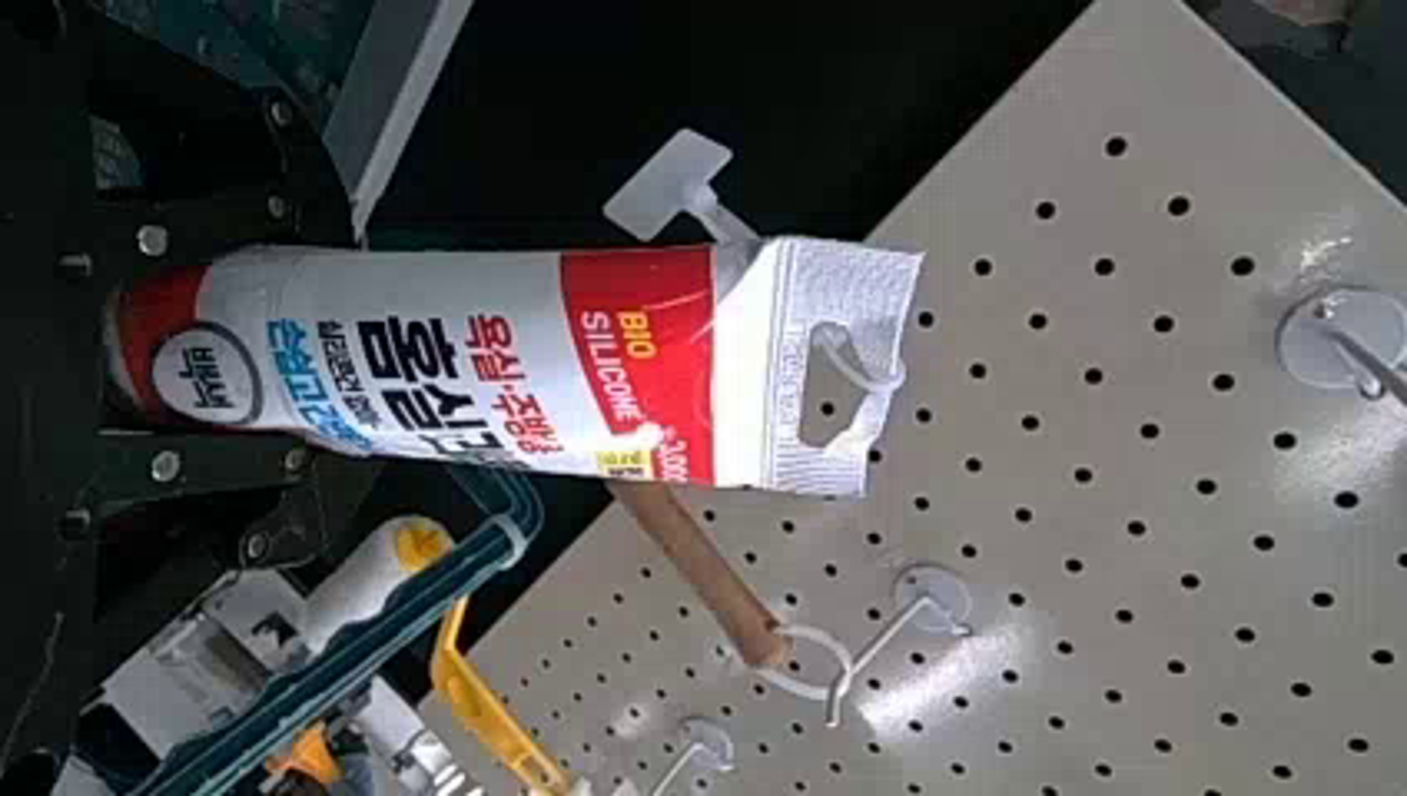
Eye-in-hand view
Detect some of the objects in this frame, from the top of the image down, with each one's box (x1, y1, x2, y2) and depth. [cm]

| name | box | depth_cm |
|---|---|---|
| white pegboard | [471, 0, 1407, 796] | 27.6 |
| metal pegboard hook | [1278, 289, 1407, 405] | 23.0 |
| wooden tool handle | [607, 481, 790, 667] | 25.5 |
| yellow plastic tool | [395, 517, 571, 796] | 33.0 |
| metal pegboard hook | [826, 564, 972, 726] | 31.9 |
| metal pegboard hook | [650, 716, 733, 796] | 41.0 |

